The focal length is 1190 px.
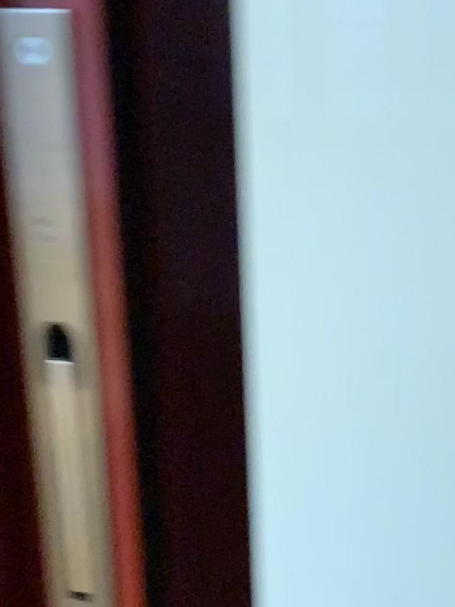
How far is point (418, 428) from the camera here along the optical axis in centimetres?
127

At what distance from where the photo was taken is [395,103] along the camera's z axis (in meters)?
1.18

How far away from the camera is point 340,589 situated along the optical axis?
51.2 inches

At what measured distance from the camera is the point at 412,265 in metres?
1.23

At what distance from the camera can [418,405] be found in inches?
49.9
